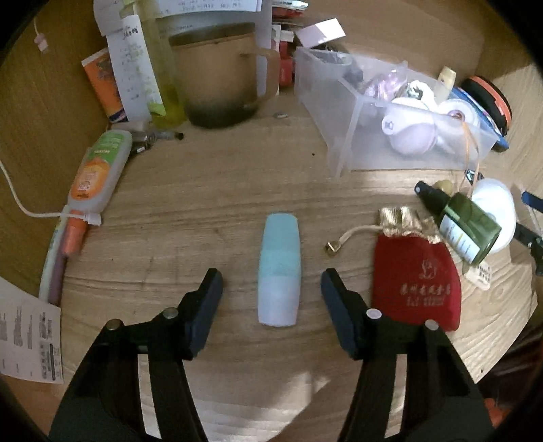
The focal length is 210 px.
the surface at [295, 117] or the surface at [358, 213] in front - the surface at [358, 213]
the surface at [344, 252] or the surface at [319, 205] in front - the surface at [344, 252]
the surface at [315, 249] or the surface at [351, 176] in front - the surface at [315, 249]
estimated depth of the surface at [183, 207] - 156 mm
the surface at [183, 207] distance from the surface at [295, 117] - 161 mm
